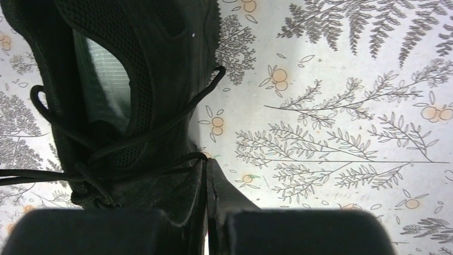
Operator: teleop check: sideways distance from claw to the shoe at <154, 24>?
Robot: Left: 24 millimeters.
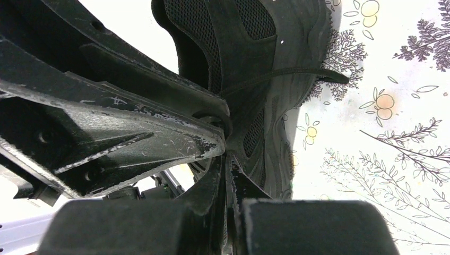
Operator: teleop check: sideways distance from claw to the shoe at <252, 42>?
Robot: Right: 16 millimeters.
